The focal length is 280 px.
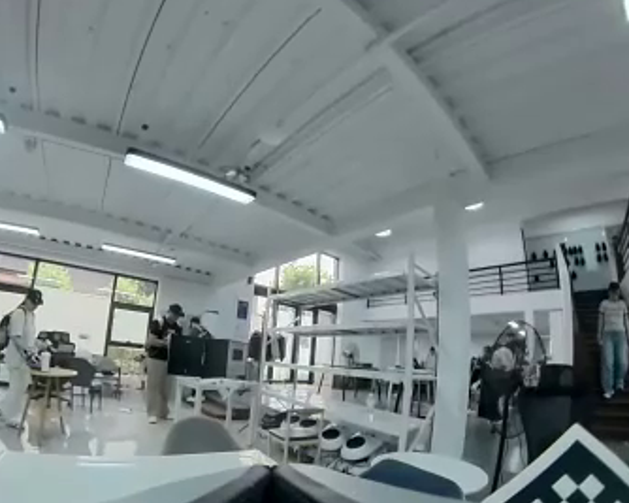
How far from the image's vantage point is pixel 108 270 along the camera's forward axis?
3889mm

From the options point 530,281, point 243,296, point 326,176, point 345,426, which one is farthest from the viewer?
point 530,281

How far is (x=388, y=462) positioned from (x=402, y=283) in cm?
209.9

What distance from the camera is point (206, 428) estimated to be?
104.2 centimetres

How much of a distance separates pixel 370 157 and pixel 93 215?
12.128 feet

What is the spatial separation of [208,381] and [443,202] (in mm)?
3021

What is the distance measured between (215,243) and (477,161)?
3.872 metres

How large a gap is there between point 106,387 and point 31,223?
2.930 m

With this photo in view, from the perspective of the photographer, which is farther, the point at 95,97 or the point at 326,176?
the point at 326,176

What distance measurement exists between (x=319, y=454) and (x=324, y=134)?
279.5 cm

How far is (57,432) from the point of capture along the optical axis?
191.6 cm

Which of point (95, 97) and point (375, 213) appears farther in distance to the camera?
point (375, 213)

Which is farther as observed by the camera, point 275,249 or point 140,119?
point 275,249

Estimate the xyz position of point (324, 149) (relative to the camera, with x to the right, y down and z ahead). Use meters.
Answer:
(0.105, -0.934, 2.661)

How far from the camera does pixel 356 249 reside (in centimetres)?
507.9

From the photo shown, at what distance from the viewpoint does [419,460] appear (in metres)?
1.053

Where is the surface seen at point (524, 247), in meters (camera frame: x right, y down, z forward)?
(5.243, -0.320, 6.585)

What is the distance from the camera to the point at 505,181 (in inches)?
95.69

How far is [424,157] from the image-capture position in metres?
2.668

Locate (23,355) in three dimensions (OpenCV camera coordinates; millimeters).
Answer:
(-2935, 881, 1852)

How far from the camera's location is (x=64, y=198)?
3.038 m

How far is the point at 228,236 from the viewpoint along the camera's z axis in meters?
4.426

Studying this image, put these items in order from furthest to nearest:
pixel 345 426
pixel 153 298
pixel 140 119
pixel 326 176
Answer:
pixel 153 298, pixel 326 176, pixel 345 426, pixel 140 119
